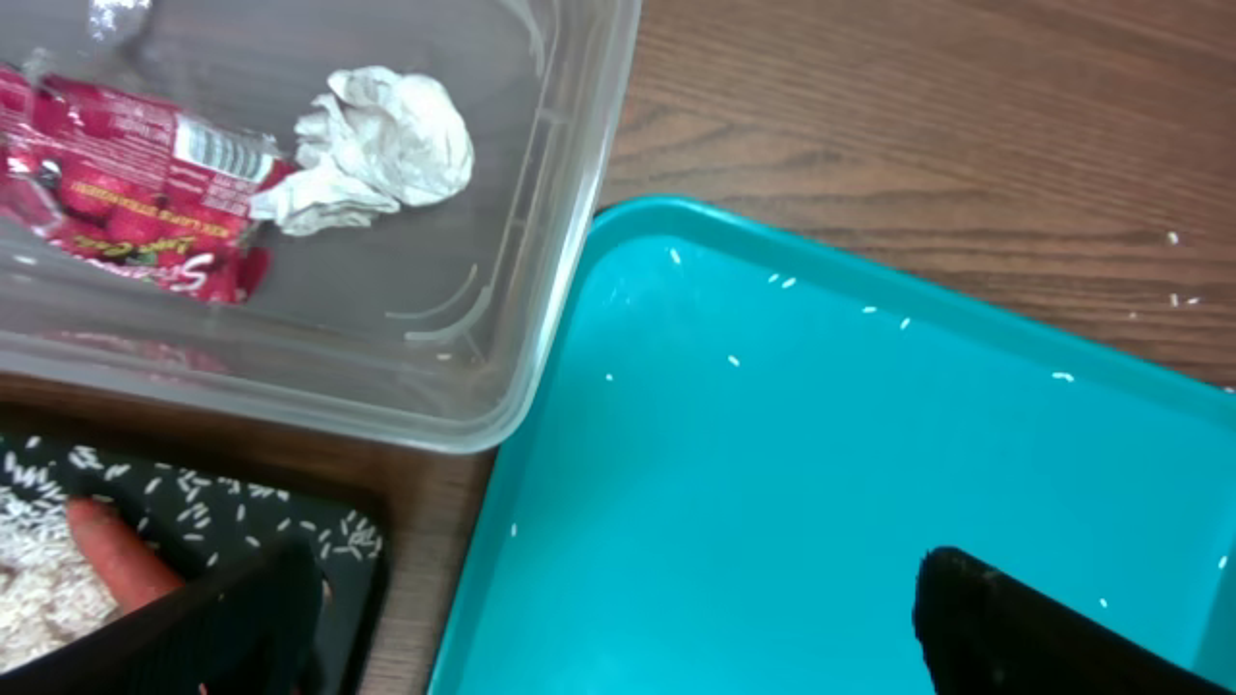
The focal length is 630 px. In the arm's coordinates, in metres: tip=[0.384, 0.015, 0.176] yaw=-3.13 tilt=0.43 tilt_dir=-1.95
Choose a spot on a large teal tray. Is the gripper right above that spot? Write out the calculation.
Large teal tray: at (808, 421)
Where the gripper would land: (544, 403)
Error right in the image ≈ 0.123 m
Error up in the image ≈ -0.010 m
Image right, in the arm's axes = (cos(yaw), sin(yaw)) = (cos(-3.13), sin(-3.13)) = (-1.000, -0.012)
Image up, in the arm's axes = (-sin(yaw), cos(yaw)) = (0.012, -1.000)
Move = error right × image right + error up × image up = 0.123 × (-1.000, -0.012) + (-0.010) × (0.012, -1.000) = (-0.123, 0.009) m
Goal = tip + move = (0.384, 0.015) + (-0.123, 0.009) = (0.261, 0.024) m
Length of the move = √((-0.123)² + 0.009²) = 0.123 m
Lined up (within 0.02 m)? 0.123 ≥ 0.02, so no
